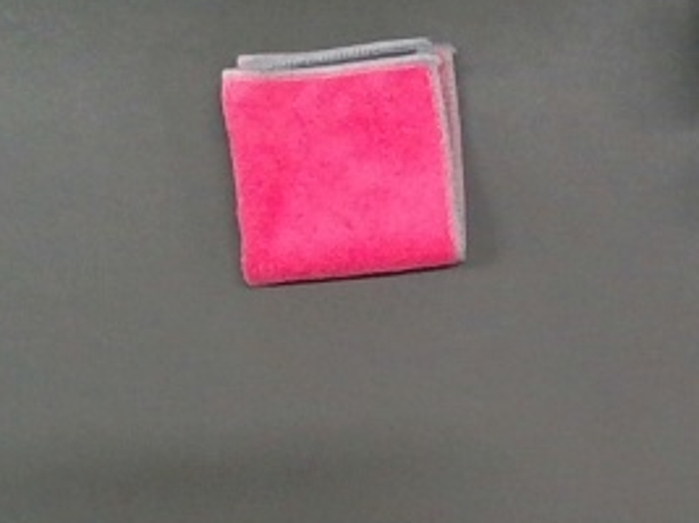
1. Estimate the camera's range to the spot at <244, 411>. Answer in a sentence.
It's roughly 58.5 centimetres from the lens.
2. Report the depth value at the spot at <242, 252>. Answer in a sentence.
I'd say 56.6 centimetres.
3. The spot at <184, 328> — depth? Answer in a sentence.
It's roughly 58.6 centimetres from the lens.
